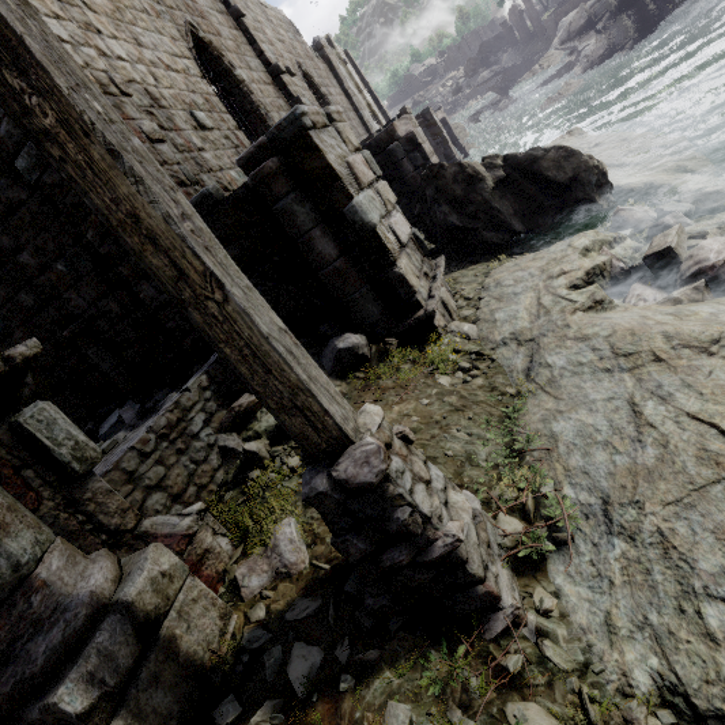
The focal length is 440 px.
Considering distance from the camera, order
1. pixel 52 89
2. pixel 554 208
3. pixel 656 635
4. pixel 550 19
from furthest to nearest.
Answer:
1. pixel 550 19
2. pixel 554 208
3. pixel 656 635
4. pixel 52 89

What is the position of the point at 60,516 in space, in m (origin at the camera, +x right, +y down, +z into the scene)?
(-2.06, 1.04, 3.12)

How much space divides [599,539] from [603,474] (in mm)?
528

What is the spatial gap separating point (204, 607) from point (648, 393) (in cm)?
380

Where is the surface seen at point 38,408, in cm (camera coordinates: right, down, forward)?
(-230, 32, 322)

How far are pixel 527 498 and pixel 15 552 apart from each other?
3.33 metres

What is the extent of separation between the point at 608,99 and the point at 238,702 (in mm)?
27336

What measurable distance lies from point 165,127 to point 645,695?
8970 mm

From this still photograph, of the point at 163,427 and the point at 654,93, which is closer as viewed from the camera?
the point at 163,427

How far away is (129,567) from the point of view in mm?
2943

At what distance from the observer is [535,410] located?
440 cm

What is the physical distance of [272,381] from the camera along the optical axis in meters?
2.36

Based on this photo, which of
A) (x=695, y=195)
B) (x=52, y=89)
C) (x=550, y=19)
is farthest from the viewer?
(x=550, y=19)

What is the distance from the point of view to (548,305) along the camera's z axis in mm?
5911

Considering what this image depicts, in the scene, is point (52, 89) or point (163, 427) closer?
point (52, 89)

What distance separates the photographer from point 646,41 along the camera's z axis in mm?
25547

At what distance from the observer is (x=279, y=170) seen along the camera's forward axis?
5371 millimetres

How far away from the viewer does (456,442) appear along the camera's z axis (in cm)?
419

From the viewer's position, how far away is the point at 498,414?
468 centimetres

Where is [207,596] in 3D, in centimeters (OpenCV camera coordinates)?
(-107, 161, 316)

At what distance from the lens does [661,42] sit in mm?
23772

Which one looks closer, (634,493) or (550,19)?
(634,493)

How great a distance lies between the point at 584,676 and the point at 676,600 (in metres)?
0.67
